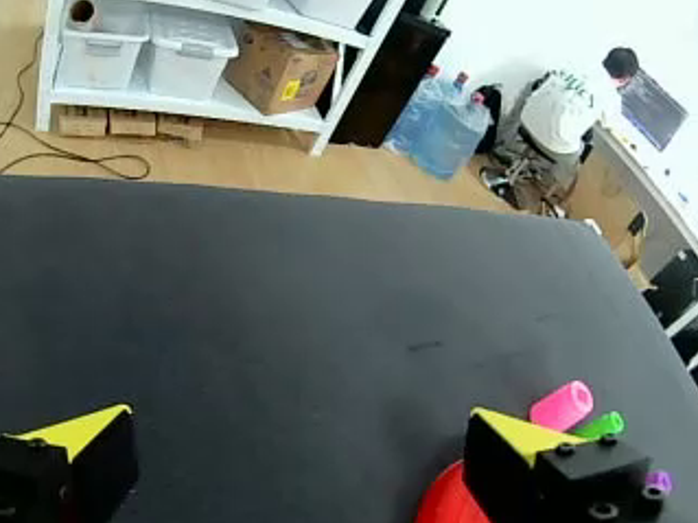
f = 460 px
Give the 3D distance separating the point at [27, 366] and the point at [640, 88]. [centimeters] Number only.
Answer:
335.3
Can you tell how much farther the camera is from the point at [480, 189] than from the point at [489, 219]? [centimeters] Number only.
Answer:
179.6
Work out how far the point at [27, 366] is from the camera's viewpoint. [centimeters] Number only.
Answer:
21.7
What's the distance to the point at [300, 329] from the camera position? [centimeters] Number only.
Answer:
34.6
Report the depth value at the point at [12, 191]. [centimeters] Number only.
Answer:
28.0
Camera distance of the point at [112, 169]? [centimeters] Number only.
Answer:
130.7
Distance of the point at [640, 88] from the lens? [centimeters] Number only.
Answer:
248.5
